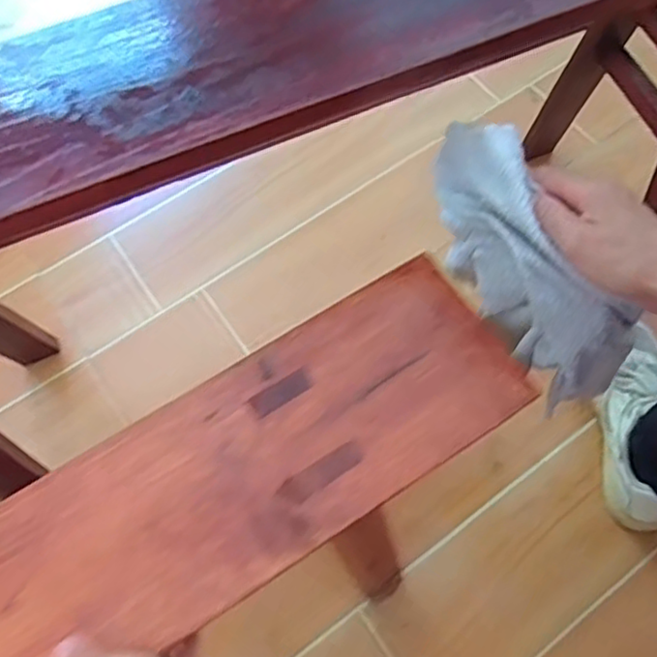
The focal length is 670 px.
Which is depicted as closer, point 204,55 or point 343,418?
point 204,55

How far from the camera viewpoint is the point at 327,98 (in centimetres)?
40.3

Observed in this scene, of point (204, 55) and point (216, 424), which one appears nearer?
point (204, 55)

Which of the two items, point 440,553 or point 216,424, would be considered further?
point 440,553

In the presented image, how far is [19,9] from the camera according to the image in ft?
3.60

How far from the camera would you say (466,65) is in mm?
425

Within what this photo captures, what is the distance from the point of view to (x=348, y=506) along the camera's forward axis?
1.484ft

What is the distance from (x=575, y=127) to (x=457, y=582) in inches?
25.56

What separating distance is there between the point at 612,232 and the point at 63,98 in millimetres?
335

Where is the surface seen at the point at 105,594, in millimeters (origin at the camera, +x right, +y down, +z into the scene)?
(-144, 172, 440)

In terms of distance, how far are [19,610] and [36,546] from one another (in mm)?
39

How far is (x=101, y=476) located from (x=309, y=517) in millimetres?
146

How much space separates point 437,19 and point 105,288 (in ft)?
2.04

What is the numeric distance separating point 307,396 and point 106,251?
21.74 inches

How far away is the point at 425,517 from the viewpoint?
2.495ft

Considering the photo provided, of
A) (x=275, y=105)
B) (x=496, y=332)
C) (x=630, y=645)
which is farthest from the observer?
(x=630, y=645)

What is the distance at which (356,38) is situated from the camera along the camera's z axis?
417 millimetres

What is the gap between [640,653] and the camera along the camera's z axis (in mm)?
698

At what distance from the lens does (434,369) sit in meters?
0.48

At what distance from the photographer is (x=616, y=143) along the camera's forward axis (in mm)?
932

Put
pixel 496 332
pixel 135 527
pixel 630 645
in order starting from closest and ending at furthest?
1. pixel 135 527
2. pixel 496 332
3. pixel 630 645

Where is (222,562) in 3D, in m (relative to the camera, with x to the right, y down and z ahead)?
(-0.070, 0.153, 0.443)

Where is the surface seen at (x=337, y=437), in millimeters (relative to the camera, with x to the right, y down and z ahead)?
(6, 75, 460)
